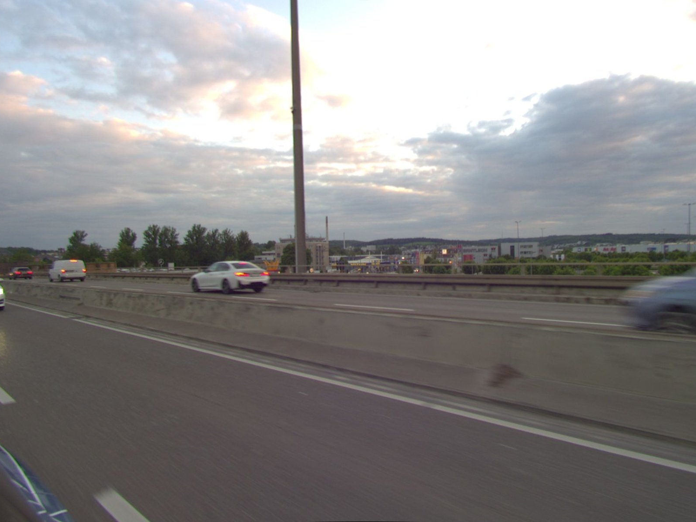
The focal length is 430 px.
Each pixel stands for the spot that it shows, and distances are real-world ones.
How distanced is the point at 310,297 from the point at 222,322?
7757 mm

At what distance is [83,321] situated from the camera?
12487 mm

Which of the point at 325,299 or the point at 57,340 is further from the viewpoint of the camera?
the point at 325,299

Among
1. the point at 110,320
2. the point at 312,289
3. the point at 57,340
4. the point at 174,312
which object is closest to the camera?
the point at 57,340

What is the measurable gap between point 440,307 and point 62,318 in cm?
1120

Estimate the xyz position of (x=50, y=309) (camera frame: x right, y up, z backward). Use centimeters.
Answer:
(-1083, -170, -1637)

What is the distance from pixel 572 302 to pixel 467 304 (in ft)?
10.1

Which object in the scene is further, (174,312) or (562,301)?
(562,301)

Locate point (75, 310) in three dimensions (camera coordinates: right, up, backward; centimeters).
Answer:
(-894, -159, -1474)

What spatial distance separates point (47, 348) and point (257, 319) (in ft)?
12.5

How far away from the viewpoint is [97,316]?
13.0 metres

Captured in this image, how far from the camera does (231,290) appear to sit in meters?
18.9

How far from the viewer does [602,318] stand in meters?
9.09

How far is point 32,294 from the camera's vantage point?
21.4 meters

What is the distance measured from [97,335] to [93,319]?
3473 mm

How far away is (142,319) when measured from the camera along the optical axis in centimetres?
1172

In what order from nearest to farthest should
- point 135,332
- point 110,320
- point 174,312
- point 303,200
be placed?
point 135,332, point 174,312, point 110,320, point 303,200

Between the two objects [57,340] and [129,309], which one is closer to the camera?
[57,340]

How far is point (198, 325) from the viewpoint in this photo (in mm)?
9986

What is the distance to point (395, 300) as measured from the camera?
49.0 feet

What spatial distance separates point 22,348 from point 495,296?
41.2 feet

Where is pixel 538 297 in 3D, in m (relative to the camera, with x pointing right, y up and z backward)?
(5.99, -1.12, -13.38)

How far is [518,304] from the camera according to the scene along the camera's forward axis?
41.3 ft
